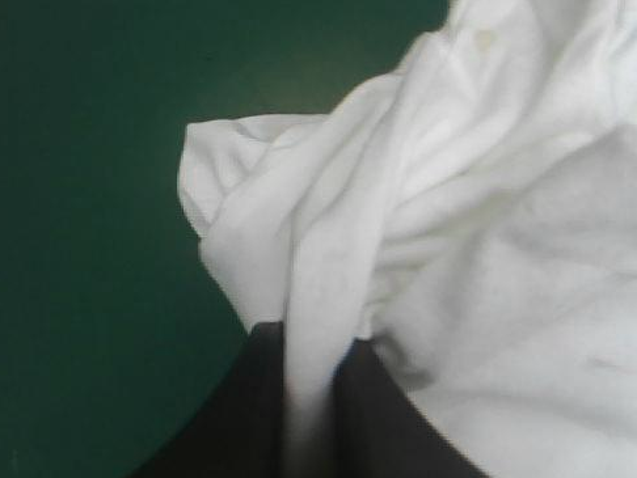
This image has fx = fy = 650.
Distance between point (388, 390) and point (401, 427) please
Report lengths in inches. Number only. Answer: 0.4
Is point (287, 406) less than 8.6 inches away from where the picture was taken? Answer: yes
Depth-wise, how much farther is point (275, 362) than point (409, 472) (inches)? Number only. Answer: 1.1
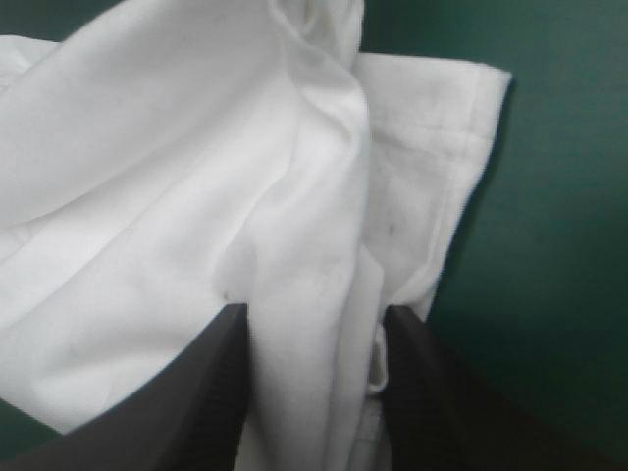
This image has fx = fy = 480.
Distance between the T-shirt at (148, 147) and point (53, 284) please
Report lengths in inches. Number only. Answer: 2.4
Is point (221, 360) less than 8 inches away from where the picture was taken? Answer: yes
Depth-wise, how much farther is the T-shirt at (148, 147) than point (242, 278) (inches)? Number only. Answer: 1.2
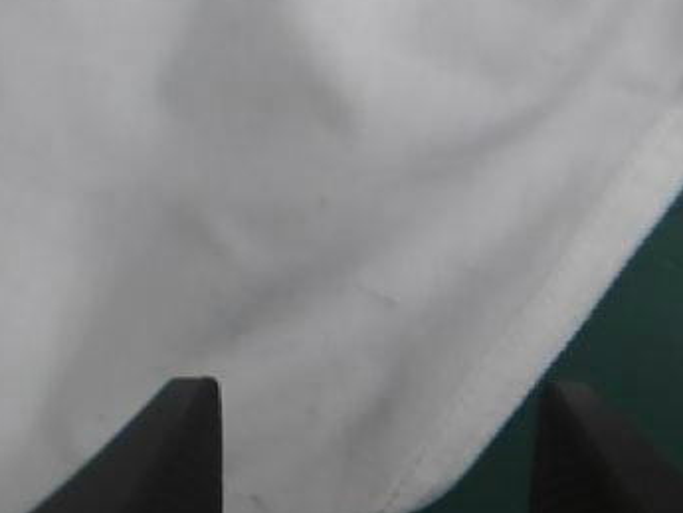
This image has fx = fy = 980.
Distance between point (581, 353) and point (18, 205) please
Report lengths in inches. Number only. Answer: 4.2
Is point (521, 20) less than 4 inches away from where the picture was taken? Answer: no
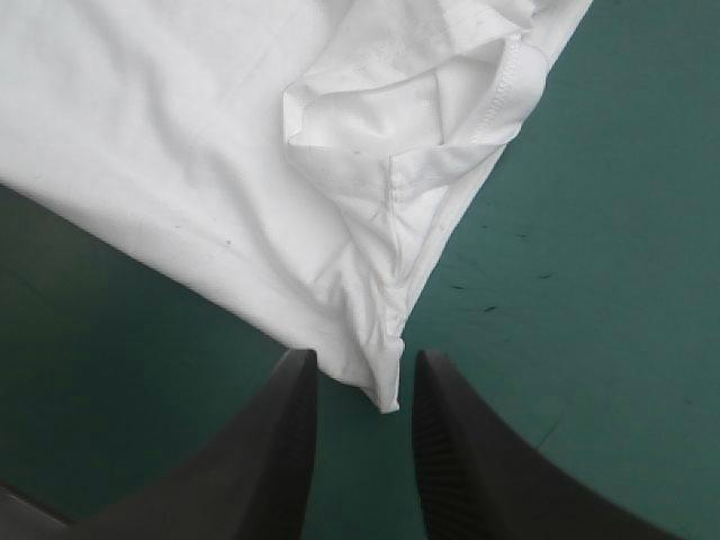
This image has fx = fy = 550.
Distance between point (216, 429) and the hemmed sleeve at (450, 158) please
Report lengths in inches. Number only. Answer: 6.9
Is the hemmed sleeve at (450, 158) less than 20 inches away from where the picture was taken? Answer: yes
